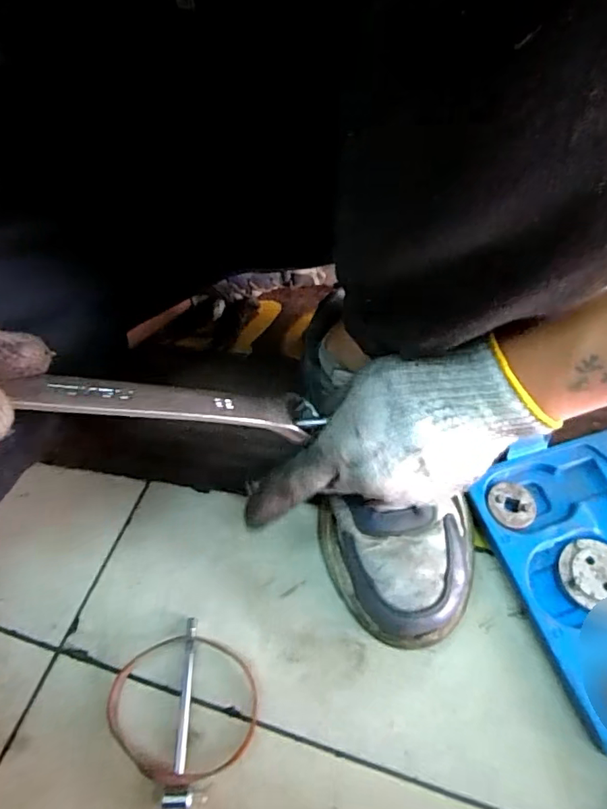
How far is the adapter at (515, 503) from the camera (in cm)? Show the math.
Edge pixels: (487, 506), (537, 506)
Physical size: about 3.7 cm
Size in pixels = 537 - 487 = 50 px
Focal length: about 540 px
Distance = focal length * physical size / size in pixels = 540 * 3.7 / 50 = 40.0 cm
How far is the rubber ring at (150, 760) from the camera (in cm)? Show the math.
Edge pixels: (183, 633), (183, 787)
Physical size: about 9.4 cm
Size in pixels = 787 - 633 = 154 px
Distance = focal length * physical size / size in pixels = 540 * 9.4 / 154 = 33.0 cm
